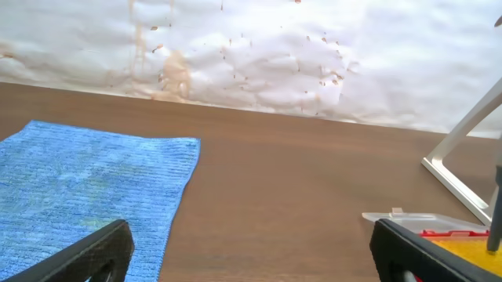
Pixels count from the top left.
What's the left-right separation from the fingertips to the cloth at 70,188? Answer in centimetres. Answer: Around 23.6 cm left.
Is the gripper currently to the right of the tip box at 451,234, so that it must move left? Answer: No
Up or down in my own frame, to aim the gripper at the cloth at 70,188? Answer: The gripper should go down.
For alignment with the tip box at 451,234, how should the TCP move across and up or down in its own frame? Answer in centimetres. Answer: Shift 21.0 cm right and 13.3 cm down.
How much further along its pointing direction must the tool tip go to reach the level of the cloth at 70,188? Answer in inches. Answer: Looks like 7.0 in.
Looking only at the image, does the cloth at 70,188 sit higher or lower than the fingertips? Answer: In the image, the cloth at 70,188 appears higher than the fingertips.
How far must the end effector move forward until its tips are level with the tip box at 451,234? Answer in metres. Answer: Around 0.139 m to go.
